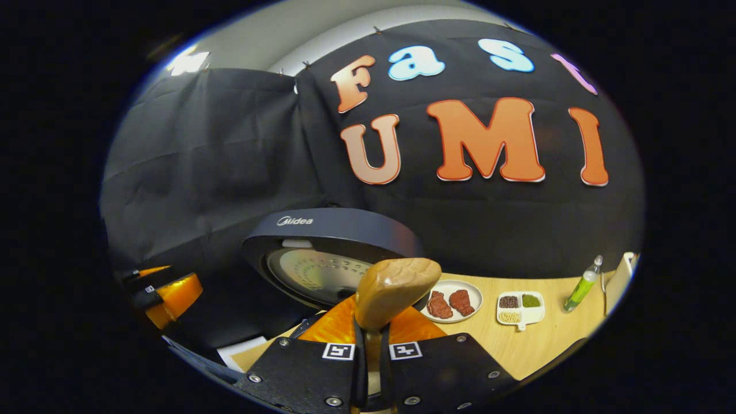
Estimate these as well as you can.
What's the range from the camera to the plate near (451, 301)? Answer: Estimated at 44.9 centimeters.
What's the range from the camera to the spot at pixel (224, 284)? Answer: Estimated at 62.9 centimeters.
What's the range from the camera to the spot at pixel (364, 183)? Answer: Estimated at 75.1 centimeters.
